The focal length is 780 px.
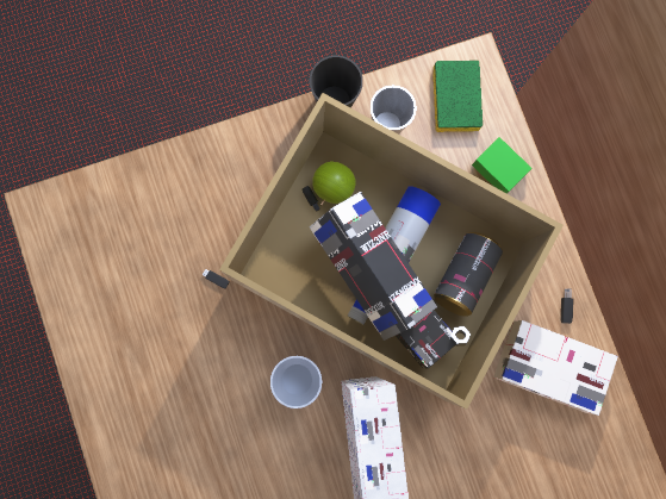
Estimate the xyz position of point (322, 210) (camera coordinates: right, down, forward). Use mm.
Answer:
(-18, -65, 1298)

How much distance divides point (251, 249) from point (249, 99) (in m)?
0.85

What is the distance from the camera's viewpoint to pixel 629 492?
1.26 meters

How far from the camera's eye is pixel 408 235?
123.7 cm

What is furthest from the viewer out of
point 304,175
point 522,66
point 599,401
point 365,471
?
point 522,66

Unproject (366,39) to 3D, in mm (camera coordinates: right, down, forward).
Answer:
(87, -546, 2038)

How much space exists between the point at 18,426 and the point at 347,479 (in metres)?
1.01

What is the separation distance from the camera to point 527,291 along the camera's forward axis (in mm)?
1123

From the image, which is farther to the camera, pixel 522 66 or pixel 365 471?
pixel 522 66

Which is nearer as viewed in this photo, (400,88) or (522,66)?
(400,88)

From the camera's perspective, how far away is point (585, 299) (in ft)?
4.25

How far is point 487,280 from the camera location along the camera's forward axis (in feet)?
4.06

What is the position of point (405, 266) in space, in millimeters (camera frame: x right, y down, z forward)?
(106, 24, 1150)

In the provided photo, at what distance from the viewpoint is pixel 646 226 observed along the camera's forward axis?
150.7 cm

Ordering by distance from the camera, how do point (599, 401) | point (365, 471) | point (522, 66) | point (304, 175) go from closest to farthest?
point (365, 471), point (599, 401), point (304, 175), point (522, 66)

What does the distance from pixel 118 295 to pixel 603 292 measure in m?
1.12

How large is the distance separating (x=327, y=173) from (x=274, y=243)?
0.490ft

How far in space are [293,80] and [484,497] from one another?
3.875 feet

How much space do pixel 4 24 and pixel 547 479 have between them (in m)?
1.70

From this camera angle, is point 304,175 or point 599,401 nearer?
point 599,401

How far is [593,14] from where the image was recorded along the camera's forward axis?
4.673 ft

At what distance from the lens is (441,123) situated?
129.5 centimetres

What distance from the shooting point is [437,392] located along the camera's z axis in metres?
1.10
